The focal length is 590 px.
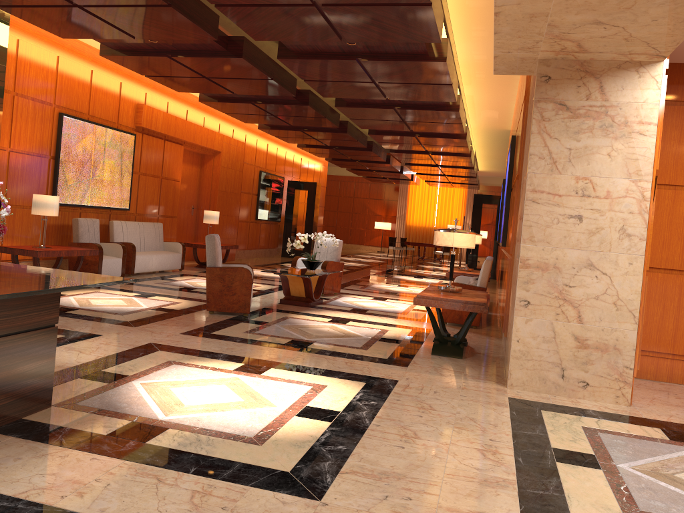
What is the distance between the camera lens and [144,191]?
38.4 feet

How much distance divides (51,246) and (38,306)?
5.92m

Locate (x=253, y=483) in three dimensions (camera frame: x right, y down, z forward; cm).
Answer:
(-41, 116, 274)

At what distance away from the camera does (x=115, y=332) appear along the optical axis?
18.8ft

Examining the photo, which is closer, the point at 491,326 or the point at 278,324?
the point at 278,324

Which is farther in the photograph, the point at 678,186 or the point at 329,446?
the point at 678,186

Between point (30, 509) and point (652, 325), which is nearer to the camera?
point (30, 509)

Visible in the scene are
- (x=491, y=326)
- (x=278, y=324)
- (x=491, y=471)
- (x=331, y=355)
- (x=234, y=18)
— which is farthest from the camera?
(x=491, y=326)

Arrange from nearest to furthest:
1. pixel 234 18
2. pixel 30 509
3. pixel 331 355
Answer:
pixel 30 509 < pixel 331 355 < pixel 234 18

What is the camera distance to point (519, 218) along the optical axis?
18.4 feet

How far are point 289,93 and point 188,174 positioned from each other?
17.4ft

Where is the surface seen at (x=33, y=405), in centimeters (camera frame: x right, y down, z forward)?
(-176, 98, 337)

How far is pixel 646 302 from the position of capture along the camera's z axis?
5.68 m

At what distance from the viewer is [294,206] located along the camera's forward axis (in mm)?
19232

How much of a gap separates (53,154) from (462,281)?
6.76 meters

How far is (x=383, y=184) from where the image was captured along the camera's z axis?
3017 cm

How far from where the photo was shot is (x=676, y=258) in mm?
5618

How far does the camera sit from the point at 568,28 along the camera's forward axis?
412 cm

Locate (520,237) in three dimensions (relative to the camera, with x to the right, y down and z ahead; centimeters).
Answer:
(151, 4, 499)

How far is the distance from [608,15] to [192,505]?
12.2 feet

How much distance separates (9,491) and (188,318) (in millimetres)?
4349

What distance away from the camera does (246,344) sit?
5.70 m

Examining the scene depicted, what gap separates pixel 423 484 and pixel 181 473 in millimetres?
1163
